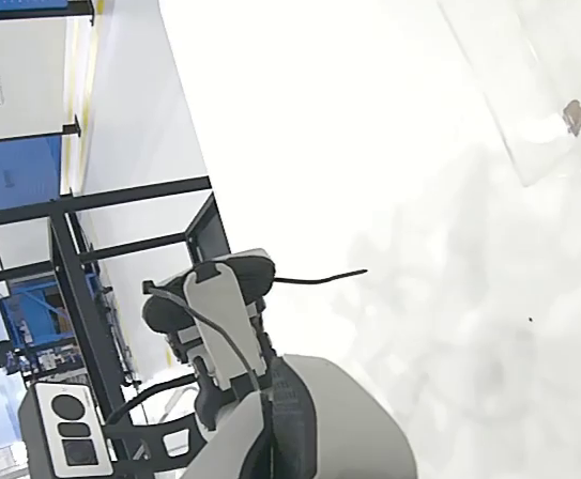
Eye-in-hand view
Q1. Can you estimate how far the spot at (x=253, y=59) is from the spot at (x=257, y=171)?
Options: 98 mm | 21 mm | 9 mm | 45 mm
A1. 98 mm

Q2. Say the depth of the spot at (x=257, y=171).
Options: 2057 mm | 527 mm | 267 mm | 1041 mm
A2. 527 mm

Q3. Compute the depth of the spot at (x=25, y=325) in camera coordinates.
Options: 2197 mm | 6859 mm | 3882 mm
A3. 3882 mm

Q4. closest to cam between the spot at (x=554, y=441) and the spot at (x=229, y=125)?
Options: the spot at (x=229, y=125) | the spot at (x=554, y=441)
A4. the spot at (x=554, y=441)

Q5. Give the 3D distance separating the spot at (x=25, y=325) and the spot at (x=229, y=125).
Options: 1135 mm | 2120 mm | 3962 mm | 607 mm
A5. 3962 mm

